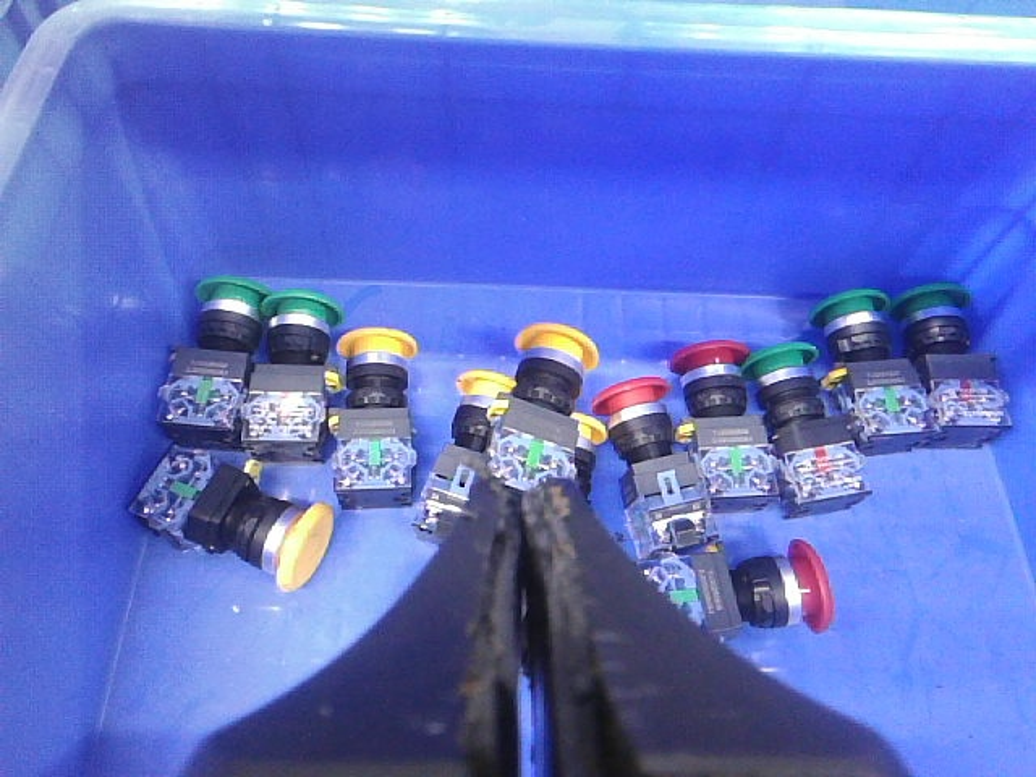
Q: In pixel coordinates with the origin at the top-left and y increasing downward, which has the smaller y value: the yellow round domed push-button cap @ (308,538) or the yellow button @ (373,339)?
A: The yellow button
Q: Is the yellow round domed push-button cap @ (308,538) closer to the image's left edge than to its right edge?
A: Yes
